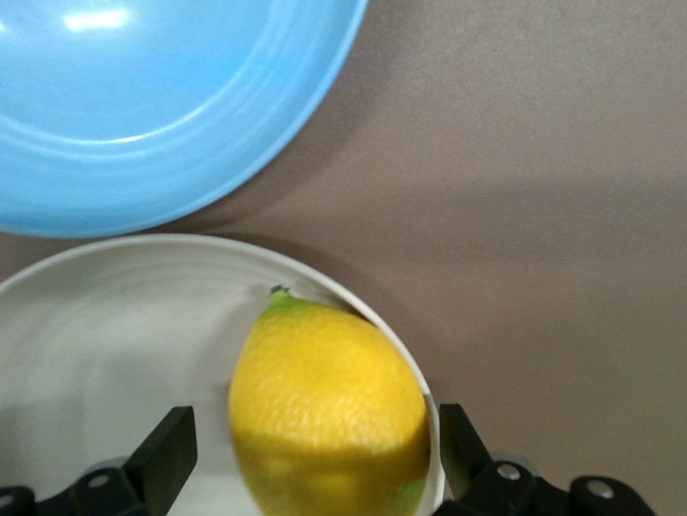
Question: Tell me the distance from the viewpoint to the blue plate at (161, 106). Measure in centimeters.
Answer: 15.1 cm

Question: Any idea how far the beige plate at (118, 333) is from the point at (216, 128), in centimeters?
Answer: 9.5 cm

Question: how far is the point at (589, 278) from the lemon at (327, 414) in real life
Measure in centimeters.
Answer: 11.9 cm

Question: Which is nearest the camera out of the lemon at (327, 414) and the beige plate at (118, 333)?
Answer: the lemon

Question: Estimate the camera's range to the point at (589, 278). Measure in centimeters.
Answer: 16.7 cm

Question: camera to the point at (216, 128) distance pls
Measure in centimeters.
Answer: 14.8 cm

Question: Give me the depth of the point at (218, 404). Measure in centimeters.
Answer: 18.2 cm

